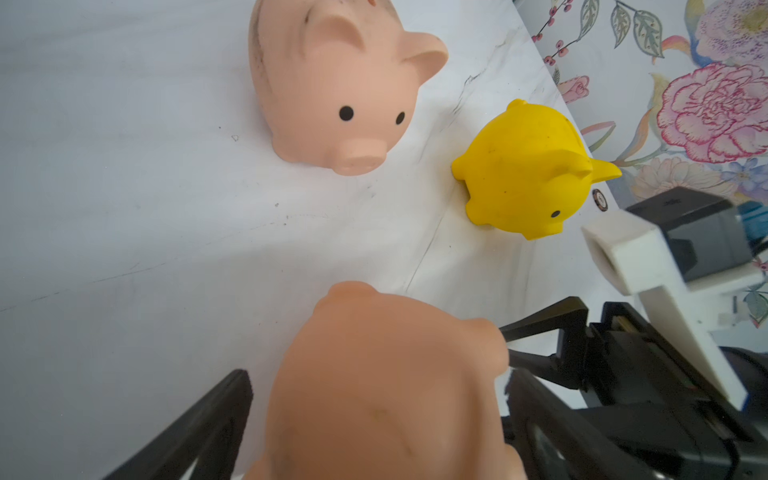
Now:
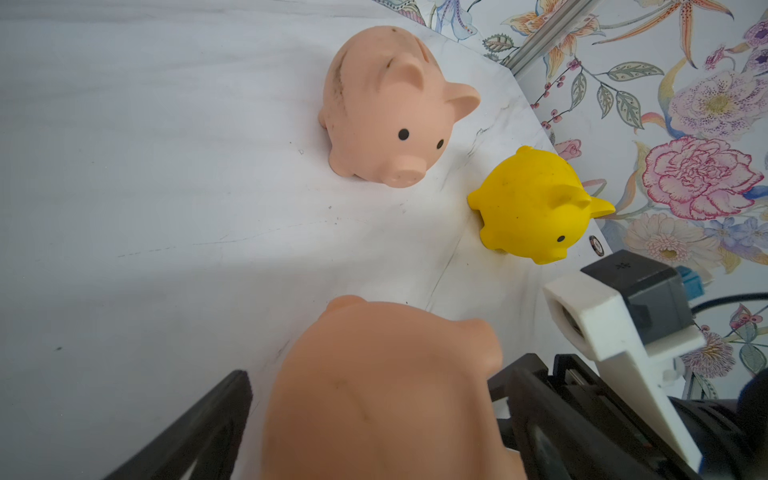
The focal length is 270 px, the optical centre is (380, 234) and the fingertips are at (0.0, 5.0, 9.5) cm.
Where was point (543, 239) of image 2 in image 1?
[535, 214]
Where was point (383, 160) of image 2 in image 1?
[328, 146]
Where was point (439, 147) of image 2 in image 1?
[399, 121]
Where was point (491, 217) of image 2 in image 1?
[477, 190]
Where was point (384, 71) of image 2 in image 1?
[304, 28]
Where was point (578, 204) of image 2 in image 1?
[577, 173]
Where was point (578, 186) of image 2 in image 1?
[578, 150]
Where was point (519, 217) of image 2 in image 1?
[507, 191]
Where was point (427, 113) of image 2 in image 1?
[376, 81]
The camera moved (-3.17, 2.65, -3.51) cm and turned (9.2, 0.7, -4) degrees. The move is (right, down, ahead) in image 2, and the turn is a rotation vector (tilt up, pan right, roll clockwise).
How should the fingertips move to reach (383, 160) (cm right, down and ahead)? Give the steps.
In image 1: (328, 146)
Lens distortion: small
Corrected for the turn = (328, 146) rotated by (-9.2, -0.7, 4) degrees = (331, 188)
Disparity in x = 331 − 383 = -52 px
Pixels from centre = 331 − 380 = -49 px
Depth = (focal length × move right − pixels from centre × move ahead) ÷ disparity = (270 × (-3.17) − (-49) × (-3.51)) ÷ (-52) = (-855.9 − 171.99) ÷ (-52) = -1027.89 ÷ (-52) = 19.8 cm
Right of the camera ≈ 0.2 cm
Down from the camera ≈ -5.1 cm
From the fingertips = (right, down, depth) − fingertips = (0.2, -5.1, 19.8) − (0.0, 5.0, 9.5) = (0.2, -10.1, 10.3) cm
Would the fingertips close on that exact spot? no
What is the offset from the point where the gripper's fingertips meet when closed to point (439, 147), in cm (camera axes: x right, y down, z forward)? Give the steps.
In image 1: (399, 121)
Lens distortion: small
Corrected for the turn = (399, 121) rotated by (-9.2, -0.7, 4) degrees = (401, 171)
Disparity in x = 401 − 439 = -38 px
Pixels from centre = 401 − 380 = 21 px
Depth = (focal length × move right − pixels from centre × move ahead) ÷ disparity = (270 × (-3.17) − 21 × (-3.51)) ÷ (-38) = (-855.9 − (-73.71)) ÷ (-38) = -782.19 ÷ (-38) = 20.6 cm
Right of the camera ≈ 4.5 cm
Down from the camera ≈ -6.2 cm
From the fingertips = (right, down, depth) − fingertips = (4.5, -6.2, 20.6) − (0.0, 5.0, 9.5) = (4.5, -11.2, 11.1) cm
Would the fingertips close on that exact spot? no
